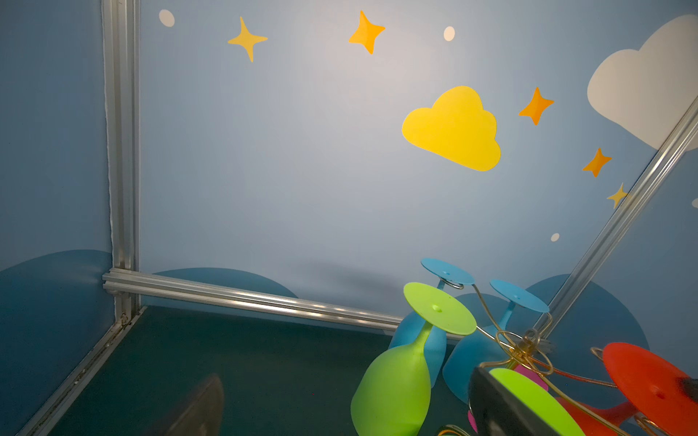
Input: How far is the surface at 57,355 from the surface at 240,174?
Output: About 392 mm
Input: Estimate the camera's range to the surface at 209,105.
Output: About 425 mm
Input: please estimate depth for the surface at 208,147
Output: About 450 mm
Input: How far is the surface at 57,355 from where the picture was taken?
Output: About 385 mm
Input: How far apart, point to point, are the surface at 209,105 and the surface at 590,268?
Output: About 1050 mm
Input: How far back from the lens is the surface at 433,194?
Output: About 571 mm
Input: Which object lies further away from the lens, the surface at 590,268 or the surface at 425,46?
Output: The surface at 590,268
Input: Between the surface at 425,46 and the surface at 433,194, how far is it?
Output: About 269 mm
